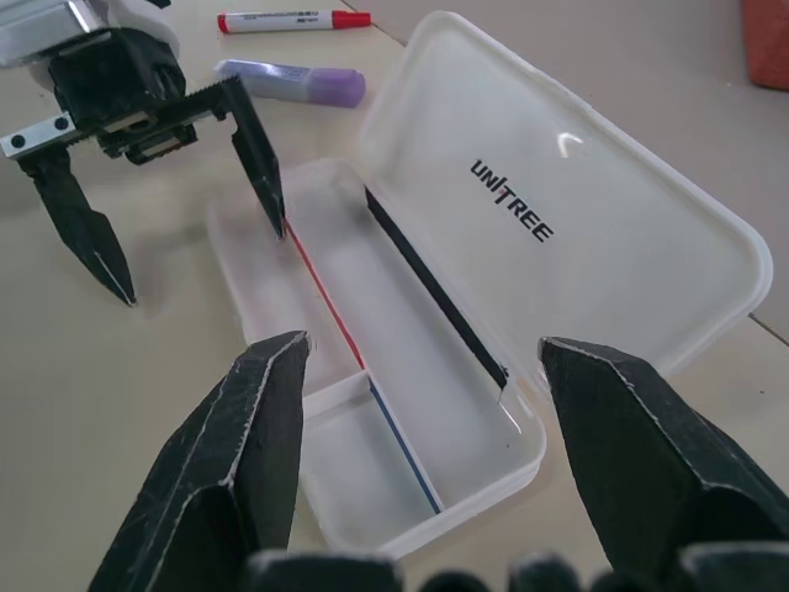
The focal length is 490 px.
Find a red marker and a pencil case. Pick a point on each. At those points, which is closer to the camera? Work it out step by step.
Red marker: at (294, 21), depth ≈ 39.4 cm
Pencil case: at (581, 234), depth ≈ 18.3 cm
Depths: 18.3 < 39.4
Closer to the camera: pencil case
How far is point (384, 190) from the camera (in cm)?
26.8
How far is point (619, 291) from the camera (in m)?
0.173
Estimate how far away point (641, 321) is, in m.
0.168
